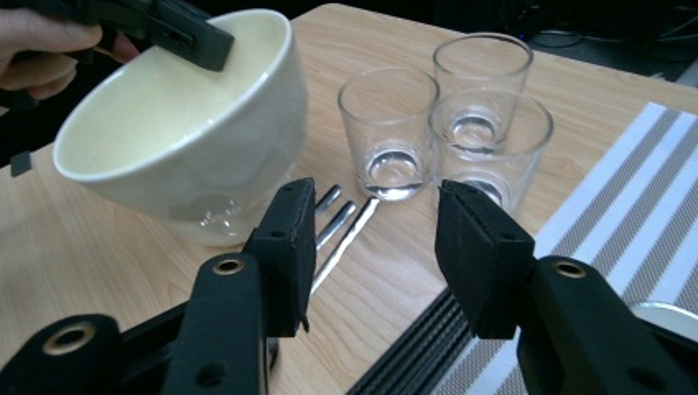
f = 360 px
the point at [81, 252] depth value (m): 0.312
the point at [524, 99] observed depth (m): 0.231
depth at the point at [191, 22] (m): 0.191
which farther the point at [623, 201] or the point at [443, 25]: point at [443, 25]
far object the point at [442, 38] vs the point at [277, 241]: point at [442, 38]
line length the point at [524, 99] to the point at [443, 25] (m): 1.384
